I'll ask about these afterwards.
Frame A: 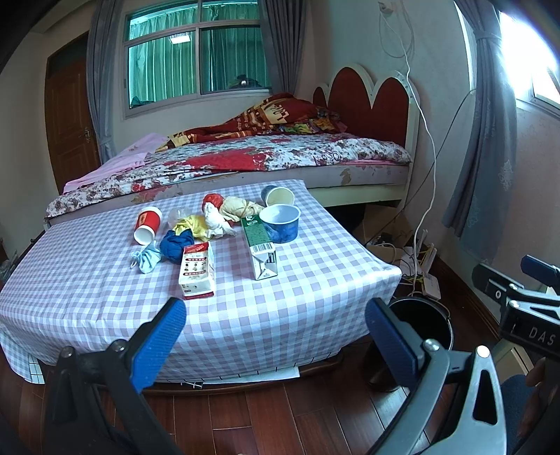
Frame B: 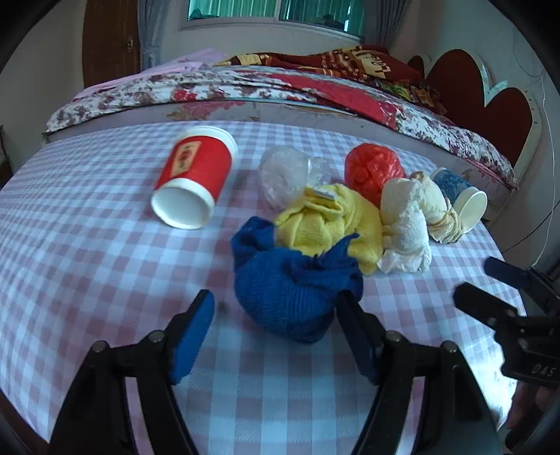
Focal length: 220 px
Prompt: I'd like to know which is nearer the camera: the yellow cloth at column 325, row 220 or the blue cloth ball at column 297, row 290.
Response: The blue cloth ball.

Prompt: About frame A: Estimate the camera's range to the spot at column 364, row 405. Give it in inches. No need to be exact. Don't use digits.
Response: Eighteen inches.

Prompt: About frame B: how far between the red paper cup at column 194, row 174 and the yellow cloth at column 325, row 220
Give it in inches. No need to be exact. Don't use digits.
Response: Four inches.

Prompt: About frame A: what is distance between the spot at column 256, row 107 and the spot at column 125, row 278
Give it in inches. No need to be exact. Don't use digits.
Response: Seventy-three inches.

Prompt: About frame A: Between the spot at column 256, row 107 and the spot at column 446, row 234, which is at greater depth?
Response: The spot at column 256, row 107.

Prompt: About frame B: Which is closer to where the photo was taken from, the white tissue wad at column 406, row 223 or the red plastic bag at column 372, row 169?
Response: The white tissue wad.

